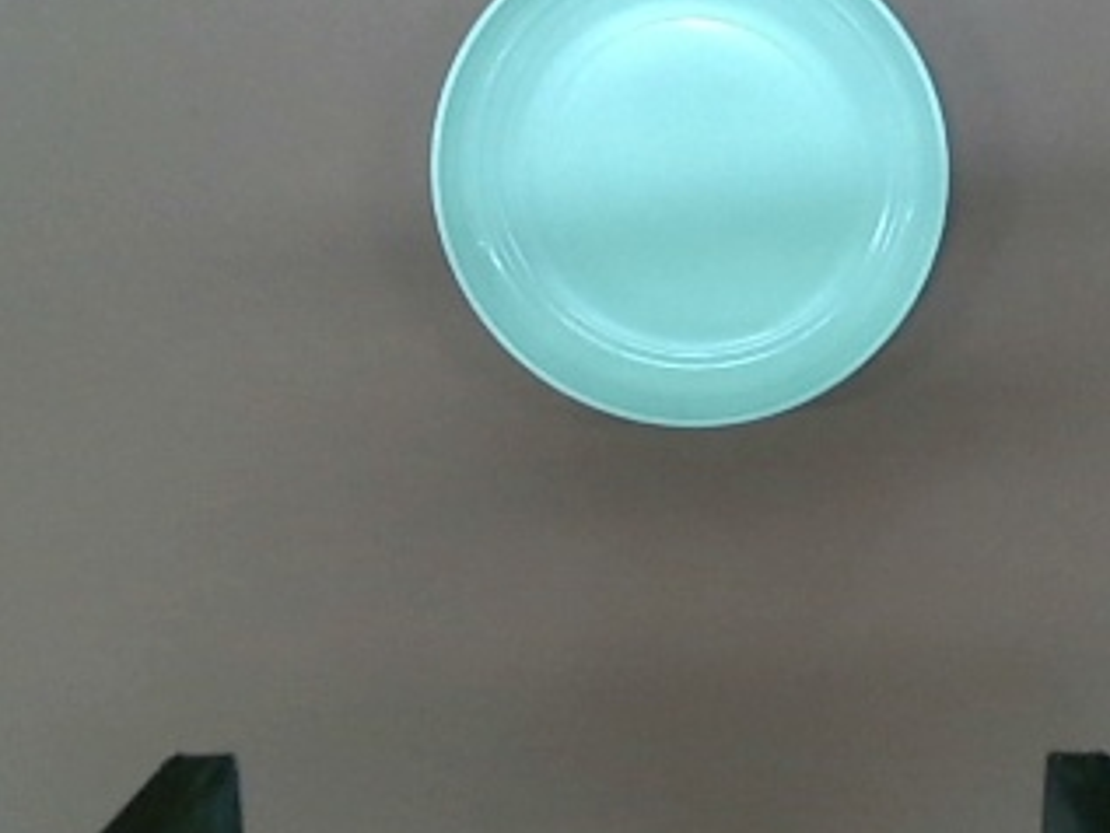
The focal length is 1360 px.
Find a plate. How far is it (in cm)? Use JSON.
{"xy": [688, 131], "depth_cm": 53.5}
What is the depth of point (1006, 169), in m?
0.54
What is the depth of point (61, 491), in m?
0.58
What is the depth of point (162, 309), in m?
0.56
